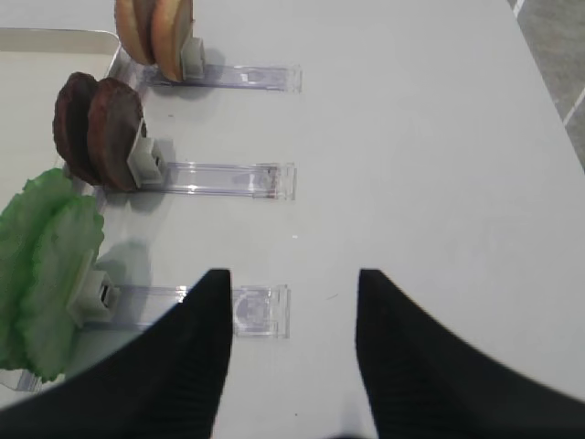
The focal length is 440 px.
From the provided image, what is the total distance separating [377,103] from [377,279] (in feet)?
1.277

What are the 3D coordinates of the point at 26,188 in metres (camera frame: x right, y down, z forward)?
(-0.149, -0.009, 0.249)

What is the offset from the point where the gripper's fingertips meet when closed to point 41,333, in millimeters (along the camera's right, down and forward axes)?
(-144, 48, 135)

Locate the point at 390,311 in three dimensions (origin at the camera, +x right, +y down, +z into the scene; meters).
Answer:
(0.020, 0.022, 0.093)

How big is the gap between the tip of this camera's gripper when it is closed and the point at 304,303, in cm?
22.3

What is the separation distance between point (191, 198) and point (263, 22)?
0.919 ft

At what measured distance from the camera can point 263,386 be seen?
0.997 feet

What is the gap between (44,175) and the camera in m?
0.264

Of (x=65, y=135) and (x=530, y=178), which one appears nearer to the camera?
(x=65, y=135)

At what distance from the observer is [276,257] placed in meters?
0.363

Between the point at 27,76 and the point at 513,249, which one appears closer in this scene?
the point at 513,249

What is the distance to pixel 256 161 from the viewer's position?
1.390ft

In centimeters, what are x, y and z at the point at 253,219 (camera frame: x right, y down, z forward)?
(-3.6, 1.2, 38.5)

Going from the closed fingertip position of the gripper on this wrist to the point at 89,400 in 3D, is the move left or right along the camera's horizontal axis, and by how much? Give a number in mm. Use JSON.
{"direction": "left", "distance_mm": 28}

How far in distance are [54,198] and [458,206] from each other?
314 millimetres

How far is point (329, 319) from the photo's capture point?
0.332 m

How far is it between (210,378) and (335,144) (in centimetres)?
35.9

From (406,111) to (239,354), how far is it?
0.974 feet

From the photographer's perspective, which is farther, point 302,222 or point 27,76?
point 27,76

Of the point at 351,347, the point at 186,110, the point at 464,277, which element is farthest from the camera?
the point at 186,110

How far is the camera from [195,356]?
3.28 inches

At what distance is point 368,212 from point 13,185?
31.8 cm

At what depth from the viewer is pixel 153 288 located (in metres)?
0.345

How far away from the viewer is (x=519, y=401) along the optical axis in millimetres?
61

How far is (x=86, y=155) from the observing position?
345 millimetres

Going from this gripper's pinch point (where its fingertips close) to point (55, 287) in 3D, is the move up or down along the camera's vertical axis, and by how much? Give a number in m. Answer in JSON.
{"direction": "down", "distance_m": 0.024}

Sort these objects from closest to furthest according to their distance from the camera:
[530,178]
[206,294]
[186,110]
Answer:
[206,294] → [530,178] → [186,110]
